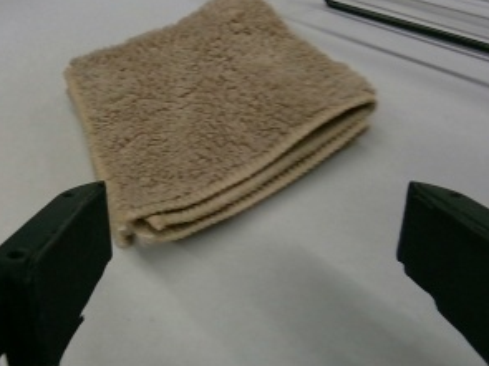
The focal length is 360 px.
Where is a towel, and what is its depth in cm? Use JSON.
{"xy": [217, 105], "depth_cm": 17.2}
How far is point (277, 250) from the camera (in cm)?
14.5
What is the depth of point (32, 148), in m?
0.199
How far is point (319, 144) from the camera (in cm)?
15.7
